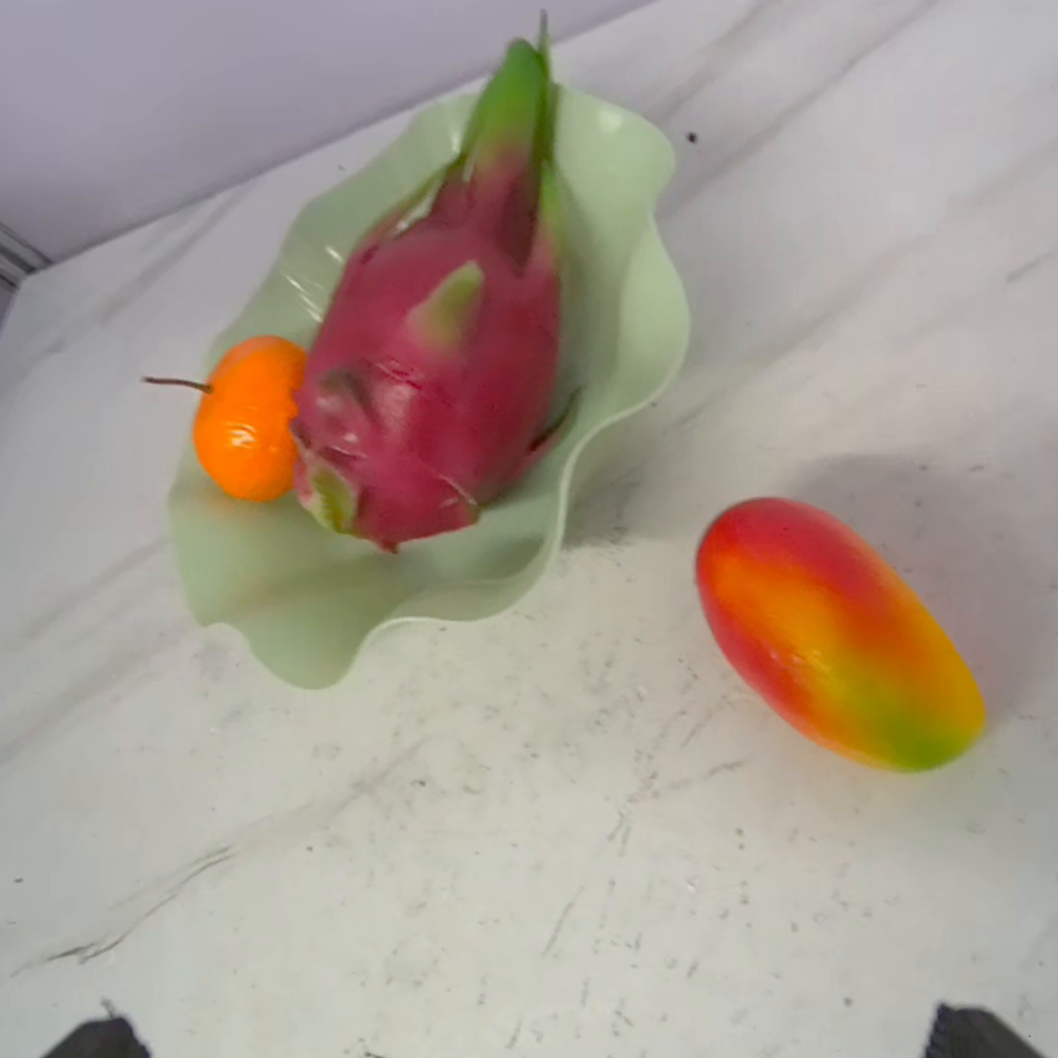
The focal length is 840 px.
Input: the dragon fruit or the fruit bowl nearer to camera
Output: the dragon fruit
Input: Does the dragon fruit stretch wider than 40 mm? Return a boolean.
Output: true
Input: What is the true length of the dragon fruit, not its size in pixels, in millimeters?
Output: 165 mm
